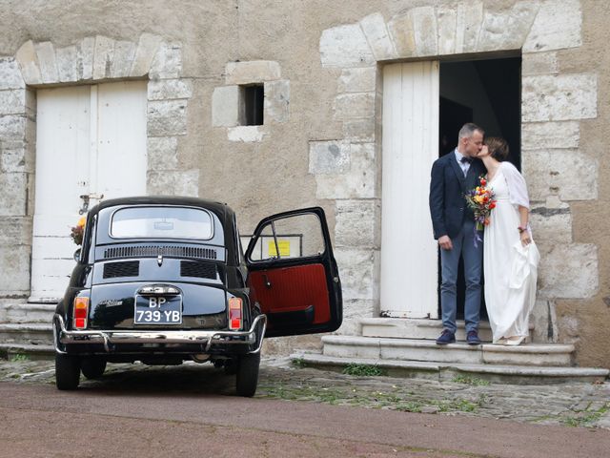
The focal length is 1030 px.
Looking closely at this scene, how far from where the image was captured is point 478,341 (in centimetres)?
901

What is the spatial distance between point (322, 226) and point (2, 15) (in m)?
5.48

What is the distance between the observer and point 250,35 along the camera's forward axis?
10594 mm

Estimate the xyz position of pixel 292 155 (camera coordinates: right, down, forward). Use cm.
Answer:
(-13, -75, 1038)

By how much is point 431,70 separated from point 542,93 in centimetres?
124

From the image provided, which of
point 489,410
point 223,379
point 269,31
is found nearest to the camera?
point 489,410

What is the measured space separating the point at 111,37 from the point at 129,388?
4.60m

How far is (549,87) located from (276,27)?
9.46 feet

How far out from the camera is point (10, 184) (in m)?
11.6

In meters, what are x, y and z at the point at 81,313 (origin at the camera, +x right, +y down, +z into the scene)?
(-1.59, 0.60, 7.30)

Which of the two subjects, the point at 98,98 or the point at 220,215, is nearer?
the point at 220,215

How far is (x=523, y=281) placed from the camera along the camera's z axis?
8773mm

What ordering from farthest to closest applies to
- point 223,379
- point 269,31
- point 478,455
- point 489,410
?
point 269,31 → point 223,379 → point 489,410 → point 478,455

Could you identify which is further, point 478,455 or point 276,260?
point 276,260

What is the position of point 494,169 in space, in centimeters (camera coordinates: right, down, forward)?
(170, -53, 920)

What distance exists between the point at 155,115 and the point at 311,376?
3.62 meters

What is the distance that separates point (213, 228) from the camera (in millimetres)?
8062

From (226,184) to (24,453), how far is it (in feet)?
18.2

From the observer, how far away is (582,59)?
9.12 metres

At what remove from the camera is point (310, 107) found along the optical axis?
10.3 metres

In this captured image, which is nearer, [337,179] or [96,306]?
[96,306]

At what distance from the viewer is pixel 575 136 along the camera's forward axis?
30.0 ft

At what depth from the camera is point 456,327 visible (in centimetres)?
917
